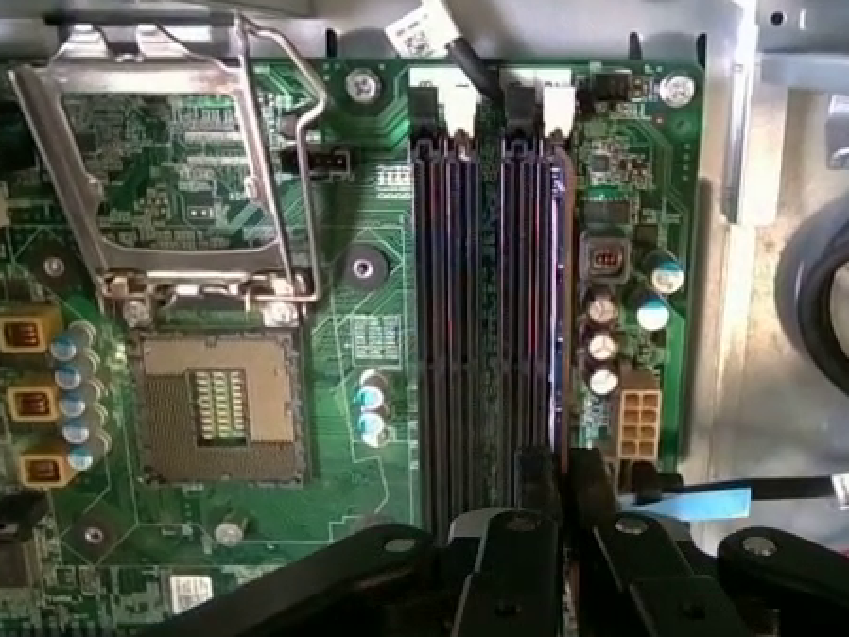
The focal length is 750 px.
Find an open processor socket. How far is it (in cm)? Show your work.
Position in the image: (216, 390)
Edge pixels: (139, 409), (300, 406)
Apparent size = √((300 − 139)² + (409 − 406)²) = 161 px
Actual size ≈ 4.0 cm
Distance = focal length × actual size / apparent size = 750 × 4.0 / 161 = 18.6 cm
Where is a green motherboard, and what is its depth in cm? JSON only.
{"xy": [358, 343], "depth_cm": 18.7}
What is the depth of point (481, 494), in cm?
18.9
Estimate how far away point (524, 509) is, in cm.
14.0
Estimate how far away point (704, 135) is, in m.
0.18
